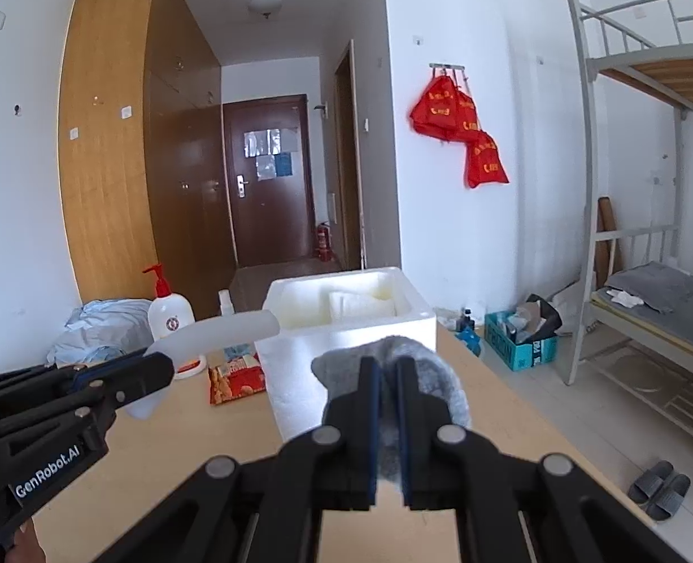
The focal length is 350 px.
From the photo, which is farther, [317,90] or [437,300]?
[317,90]

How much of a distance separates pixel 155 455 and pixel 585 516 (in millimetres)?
468

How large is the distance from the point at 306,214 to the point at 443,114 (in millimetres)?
2877

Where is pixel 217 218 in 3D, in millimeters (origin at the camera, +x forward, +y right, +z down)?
(3258, -1296, -615)

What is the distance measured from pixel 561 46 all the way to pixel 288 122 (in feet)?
10.11

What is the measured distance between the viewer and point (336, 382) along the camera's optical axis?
15.4 centimetres

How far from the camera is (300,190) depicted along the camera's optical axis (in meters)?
4.05

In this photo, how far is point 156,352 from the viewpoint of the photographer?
160mm

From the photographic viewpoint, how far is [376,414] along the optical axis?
9.0 cm

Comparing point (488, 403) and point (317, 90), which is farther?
point (317, 90)

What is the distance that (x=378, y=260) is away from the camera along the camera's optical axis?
85.86 inches

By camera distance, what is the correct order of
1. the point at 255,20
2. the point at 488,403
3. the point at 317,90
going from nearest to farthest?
the point at 488,403 < the point at 255,20 < the point at 317,90

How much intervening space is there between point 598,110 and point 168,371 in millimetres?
2614

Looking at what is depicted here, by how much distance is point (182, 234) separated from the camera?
2088 mm

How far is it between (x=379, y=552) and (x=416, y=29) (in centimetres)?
192.2

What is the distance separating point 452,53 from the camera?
145.0 cm

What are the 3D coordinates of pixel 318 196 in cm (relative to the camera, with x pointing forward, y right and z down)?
(411.4, -35.4, -102.9)

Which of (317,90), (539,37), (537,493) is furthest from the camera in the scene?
(317,90)

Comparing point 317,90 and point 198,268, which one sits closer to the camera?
point 198,268

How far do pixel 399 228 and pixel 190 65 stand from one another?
2.15 metres

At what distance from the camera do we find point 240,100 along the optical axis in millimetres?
3586

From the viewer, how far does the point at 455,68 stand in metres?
1.48

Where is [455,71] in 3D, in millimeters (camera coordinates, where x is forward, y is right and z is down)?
(1484, 532, -1085)
